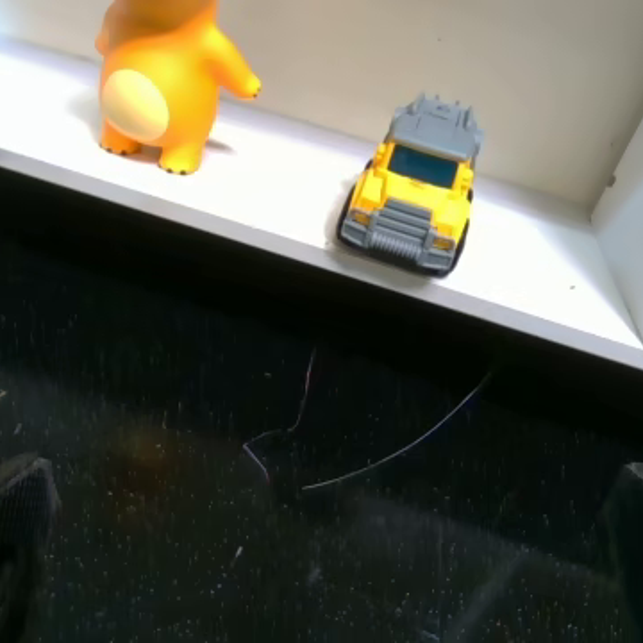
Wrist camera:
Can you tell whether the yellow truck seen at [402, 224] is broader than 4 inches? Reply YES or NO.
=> NO
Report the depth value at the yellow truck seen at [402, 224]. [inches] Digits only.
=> 10.4
